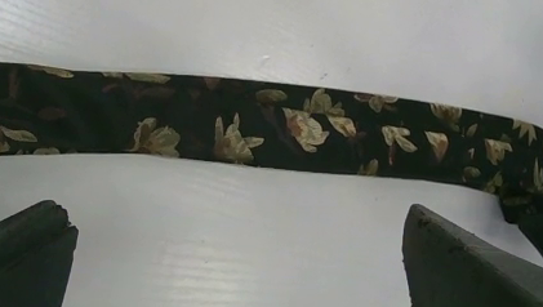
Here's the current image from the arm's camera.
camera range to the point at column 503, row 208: 17 inches.
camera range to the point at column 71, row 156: 9 inches.
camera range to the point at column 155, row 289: 11 inches.
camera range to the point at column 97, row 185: 10 inches.
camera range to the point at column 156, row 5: 10 inches.
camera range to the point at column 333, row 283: 13 inches.
